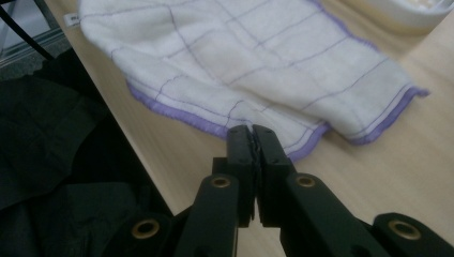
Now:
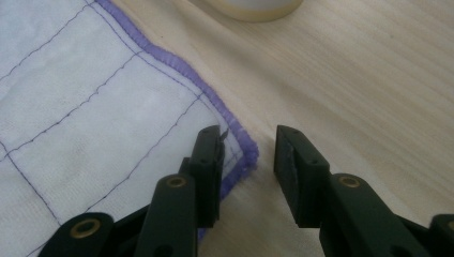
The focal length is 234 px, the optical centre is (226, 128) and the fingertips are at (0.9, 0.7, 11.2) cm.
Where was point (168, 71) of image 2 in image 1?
[366, 46]
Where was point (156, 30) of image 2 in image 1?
[353, 29]
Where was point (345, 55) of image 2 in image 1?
out of view
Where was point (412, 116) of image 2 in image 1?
out of view
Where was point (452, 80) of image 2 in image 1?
out of view
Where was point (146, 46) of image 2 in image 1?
[351, 34]
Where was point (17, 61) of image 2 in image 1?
[282, 29]
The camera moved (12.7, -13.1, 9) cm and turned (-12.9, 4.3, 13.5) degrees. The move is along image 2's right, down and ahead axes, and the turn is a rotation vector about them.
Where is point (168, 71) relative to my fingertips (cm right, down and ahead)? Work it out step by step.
Same point in image 1: (366, 46)
Lens distortion: small
Corrected for the turn = (366, 46) rotated by (12.9, -4.3, -13.5) degrees = (328, -47)
Disparity in x = 328 − 168 = 160 px
Pixels from centre = 328 − 226 = 102 px
Depth = (focal length × move right − pixels from centre × move ahead) ÷ disparity = (234 × 12.7 − 102 × 9) ÷ 160 = (2971.8 − 918) ÷ 160 = 2053.8 ÷ 160 = 12.8 cm
Right of the camera = (x − centre x) × depth ÷ focal length = (168 − 226) × 12.8 ÷ 234 = -3.2 cm
Down from the camera = (y − centre y) × depth ÷ focal length = (71 − 128) × 12.8 ÷ 234 = -3.1 cm
Offset = (right, down, depth) − fingertips = (-3.2, -3.1, 12.8) − (0.9, 0.7, 11.2) = (-4.1, -3.8, 1.6) cm
Between the fingers? no
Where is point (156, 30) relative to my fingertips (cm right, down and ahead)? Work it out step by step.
Same point in image 1: (353, 29)
Lens distortion: small
Corrected for the turn = (353, 29) rotated by (12.9, -4.3, -13.5) degrees = (312, -65)
Disparity in x = 312 − 156 = 156 px
Pixels from centre = 312 − 226 = 86 px
Depth = (focal length × move right − pixels from centre × move ahead) ÷ disparity = (234 × 12.7 − 86 × 9) ÷ 156 = (2971.8 − 774) ÷ 156 = 2197.8 ÷ 156 = 14.1 cm
Right of the camera = (x − centre x) × depth ÷ focal length = (156 − 226) × 14.1 ÷ 234 = -4.2 cm
Down from the camera = (y − centre y) × depth ÷ focal length = (30 − 128) × 14.1 ÷ 234 = -5.9 cm
Offset = (right, down, depth) − fingertips = (-4.2, -5.9, 14.1) − (0.9, 0.7, 11.2) = (-5.1, -6.6, 2.9) cm
Between the fingers? no
